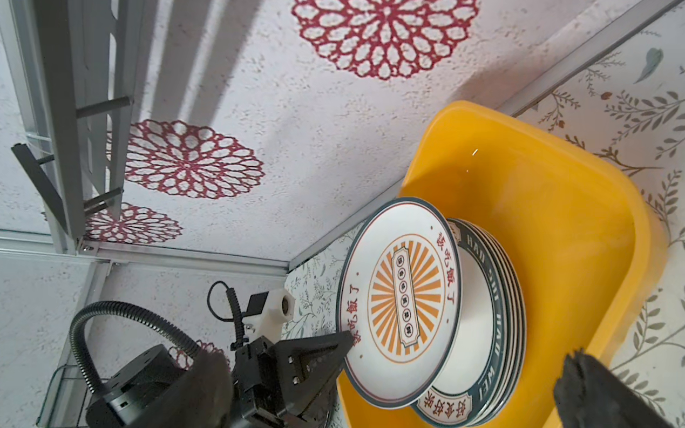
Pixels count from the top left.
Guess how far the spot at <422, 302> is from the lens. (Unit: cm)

34 centimeters

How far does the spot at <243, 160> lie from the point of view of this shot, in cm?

55 centimeters

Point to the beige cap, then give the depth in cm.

not in frame

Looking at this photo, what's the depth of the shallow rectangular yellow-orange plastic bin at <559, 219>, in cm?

29 centimeters

